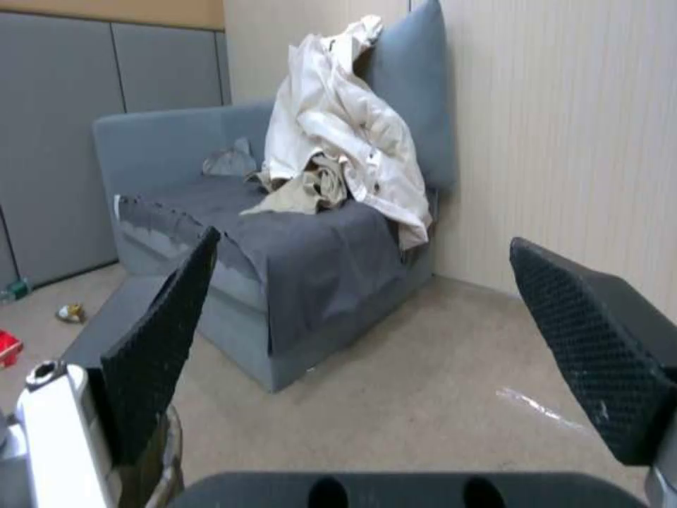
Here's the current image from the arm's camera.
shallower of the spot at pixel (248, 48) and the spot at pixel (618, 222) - the spot at pixel (618, 222)
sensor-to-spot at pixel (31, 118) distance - 1.429 meters
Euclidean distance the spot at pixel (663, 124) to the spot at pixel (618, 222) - 0.189 meters
